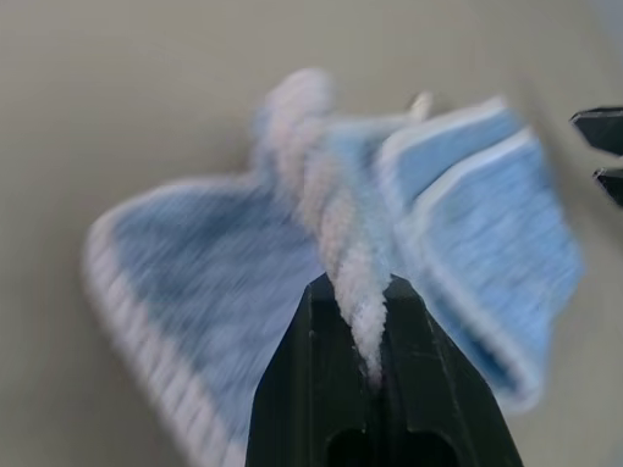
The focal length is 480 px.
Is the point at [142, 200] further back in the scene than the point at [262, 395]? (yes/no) Yes
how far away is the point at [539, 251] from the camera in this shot 0.249 meters
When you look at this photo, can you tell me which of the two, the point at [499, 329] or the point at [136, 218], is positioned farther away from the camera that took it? The point at [499, 329]
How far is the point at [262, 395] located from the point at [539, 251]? 0.225 meters
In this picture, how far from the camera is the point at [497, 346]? 0.200 meters
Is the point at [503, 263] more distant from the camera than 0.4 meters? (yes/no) No
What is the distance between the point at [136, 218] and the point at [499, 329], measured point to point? 0.154 meters
